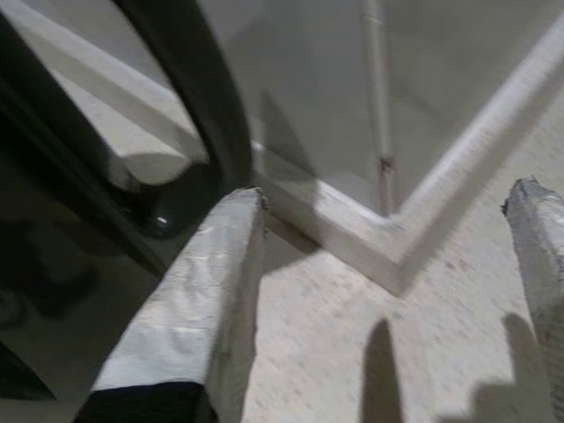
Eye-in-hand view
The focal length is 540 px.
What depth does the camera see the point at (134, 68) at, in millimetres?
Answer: ~351 mm
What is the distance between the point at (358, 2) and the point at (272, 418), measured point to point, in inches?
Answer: ~7.7 in
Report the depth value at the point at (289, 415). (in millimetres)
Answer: ~261 mm
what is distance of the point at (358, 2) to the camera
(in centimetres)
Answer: ~15.8 cm
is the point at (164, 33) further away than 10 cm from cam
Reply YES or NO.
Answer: YES
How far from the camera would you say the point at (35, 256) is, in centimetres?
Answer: ~18.4 cm
